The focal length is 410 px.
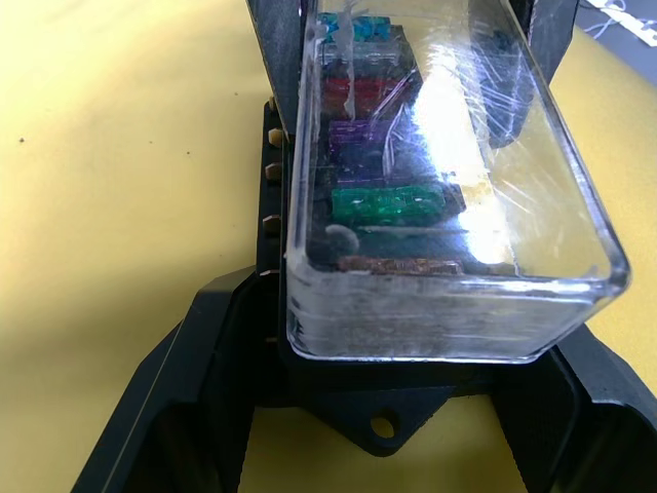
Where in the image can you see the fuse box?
[309,369]

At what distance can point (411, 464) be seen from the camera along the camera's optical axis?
0.274ft

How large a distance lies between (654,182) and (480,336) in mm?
110

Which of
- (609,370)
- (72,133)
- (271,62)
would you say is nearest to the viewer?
(609,370)

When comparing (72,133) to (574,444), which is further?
(72,133)

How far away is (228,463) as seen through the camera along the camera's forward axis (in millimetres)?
65

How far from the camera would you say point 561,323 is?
0.190 feet

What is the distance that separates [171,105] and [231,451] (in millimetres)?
135

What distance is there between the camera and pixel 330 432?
85mm

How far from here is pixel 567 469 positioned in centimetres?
6.3

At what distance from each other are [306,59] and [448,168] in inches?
1.32

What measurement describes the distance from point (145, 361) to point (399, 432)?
0.155 feet

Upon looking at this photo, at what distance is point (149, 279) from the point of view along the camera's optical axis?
10.9 centimetres

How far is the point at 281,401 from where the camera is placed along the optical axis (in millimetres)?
81

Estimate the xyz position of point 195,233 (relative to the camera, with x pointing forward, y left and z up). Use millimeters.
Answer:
(118, 38, 4)

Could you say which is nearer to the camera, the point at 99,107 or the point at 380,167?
the point at 380,167

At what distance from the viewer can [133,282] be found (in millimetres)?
108

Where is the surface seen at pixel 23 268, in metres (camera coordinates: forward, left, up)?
(0.114, 0.086, -0.006)
